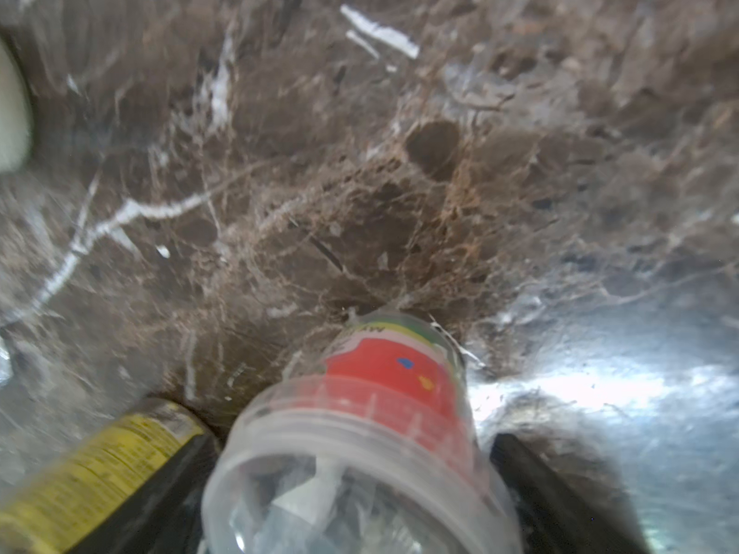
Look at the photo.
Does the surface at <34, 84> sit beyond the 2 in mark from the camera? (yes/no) yes
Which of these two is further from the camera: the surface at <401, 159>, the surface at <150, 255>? The surface at <150, 255> is further away.
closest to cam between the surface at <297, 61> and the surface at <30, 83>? It looks like the surface at <297, 61> is nearer.
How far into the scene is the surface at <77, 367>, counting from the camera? 6.9 in or so.
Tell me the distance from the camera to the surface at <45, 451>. Roughly 8.5 in.
